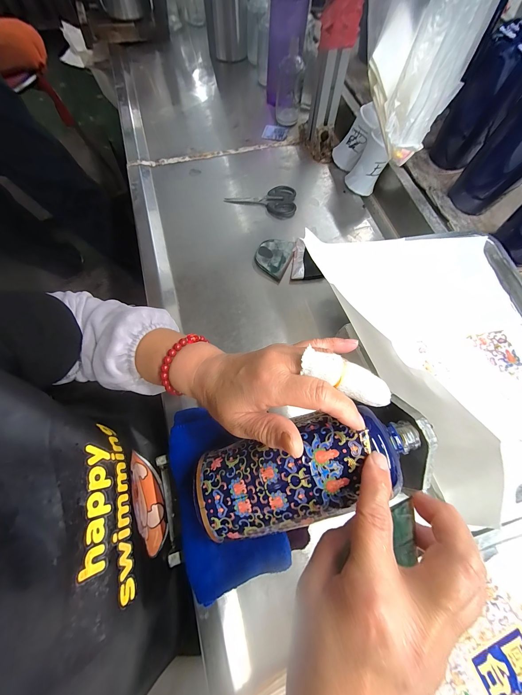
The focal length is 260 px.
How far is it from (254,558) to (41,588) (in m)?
0.16

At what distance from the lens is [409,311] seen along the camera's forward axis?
34.4 centimetres

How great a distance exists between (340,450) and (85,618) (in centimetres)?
20.8

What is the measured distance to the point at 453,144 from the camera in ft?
1.55

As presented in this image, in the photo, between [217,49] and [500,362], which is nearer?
[500,362]

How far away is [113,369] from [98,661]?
21.0 centimetres

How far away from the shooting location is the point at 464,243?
382 millimetres

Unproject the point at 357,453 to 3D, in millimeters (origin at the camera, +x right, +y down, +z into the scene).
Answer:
(72, 79, 191)

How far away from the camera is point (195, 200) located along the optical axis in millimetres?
495

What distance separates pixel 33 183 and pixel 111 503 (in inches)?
38.29

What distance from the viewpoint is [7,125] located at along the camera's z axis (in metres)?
0.66

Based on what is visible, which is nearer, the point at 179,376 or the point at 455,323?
the point at 179,376

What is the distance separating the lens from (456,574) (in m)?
0.13

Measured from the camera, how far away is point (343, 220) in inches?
19.43

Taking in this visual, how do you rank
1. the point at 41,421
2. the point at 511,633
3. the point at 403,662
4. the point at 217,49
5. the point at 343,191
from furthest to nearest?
the point at 217,49
the point at 343,191
the point at 511,633
the point at 41,421
the point at 403,662

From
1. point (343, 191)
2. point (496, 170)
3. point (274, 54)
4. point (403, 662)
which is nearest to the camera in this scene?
point (403, 662)

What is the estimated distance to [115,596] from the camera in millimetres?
197

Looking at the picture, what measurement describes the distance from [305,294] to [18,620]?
41.6cm

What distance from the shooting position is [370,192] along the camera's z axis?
1.671ft

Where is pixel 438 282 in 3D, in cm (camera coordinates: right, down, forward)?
(25.1, -9.2, 36.3)

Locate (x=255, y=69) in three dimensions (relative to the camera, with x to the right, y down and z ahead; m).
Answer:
(-0.013, -0.696, 0.643)

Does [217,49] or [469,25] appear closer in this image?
[469,25]

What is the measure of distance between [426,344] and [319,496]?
24.9 cm
